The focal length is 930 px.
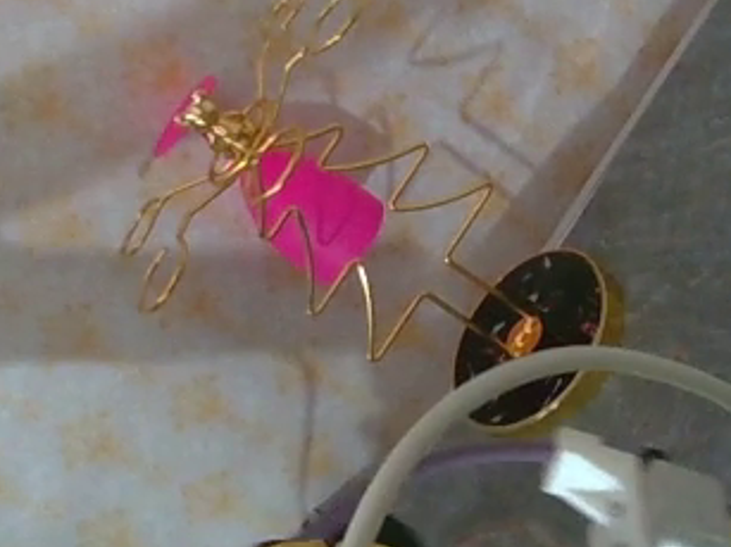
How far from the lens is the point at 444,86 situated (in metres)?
0.792

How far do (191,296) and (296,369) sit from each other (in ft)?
0.388

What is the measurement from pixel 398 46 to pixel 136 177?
239mm

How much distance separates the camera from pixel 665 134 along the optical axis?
0.743 meters

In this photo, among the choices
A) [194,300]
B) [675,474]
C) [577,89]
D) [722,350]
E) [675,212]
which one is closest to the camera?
[675,474]

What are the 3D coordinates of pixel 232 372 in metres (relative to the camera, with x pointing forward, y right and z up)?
(0.794, -0.114, -0.084)

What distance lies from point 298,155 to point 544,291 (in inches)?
8.54

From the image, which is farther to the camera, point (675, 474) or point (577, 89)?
point (577, 89)

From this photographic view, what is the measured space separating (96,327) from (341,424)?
241 millimetres

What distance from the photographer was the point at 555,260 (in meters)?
0.735

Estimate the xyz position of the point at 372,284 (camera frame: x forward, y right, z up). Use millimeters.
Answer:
(819, 6, -9)

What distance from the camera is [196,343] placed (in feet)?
2.544

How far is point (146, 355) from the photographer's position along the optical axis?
0.762 meters

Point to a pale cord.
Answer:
(596, 360)

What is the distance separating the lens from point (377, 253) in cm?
81.3

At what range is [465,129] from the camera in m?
0.810

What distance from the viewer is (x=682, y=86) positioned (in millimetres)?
753

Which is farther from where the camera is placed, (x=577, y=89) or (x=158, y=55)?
(x=577, y=89)
